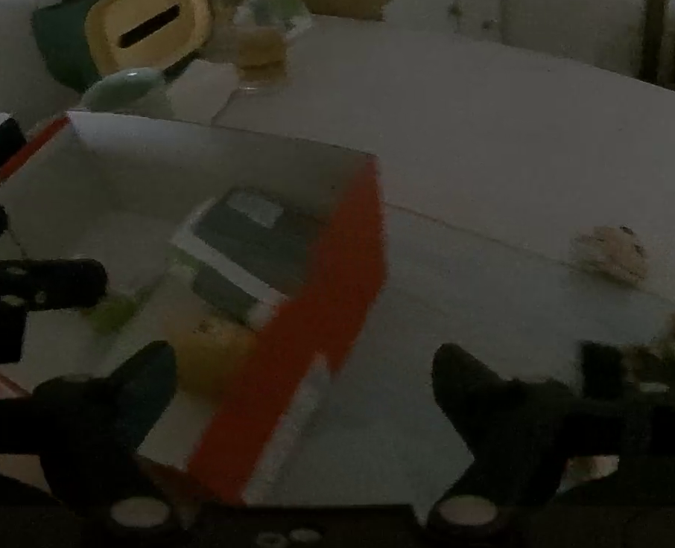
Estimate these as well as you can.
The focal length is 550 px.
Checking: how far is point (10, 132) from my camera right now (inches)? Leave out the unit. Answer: 18.8
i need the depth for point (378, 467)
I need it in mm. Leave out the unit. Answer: 306
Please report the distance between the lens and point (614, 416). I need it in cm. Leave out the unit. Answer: 8.4
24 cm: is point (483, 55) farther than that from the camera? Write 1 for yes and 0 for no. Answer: 1
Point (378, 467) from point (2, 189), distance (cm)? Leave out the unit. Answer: 33.4
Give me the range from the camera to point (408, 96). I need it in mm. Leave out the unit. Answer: 551
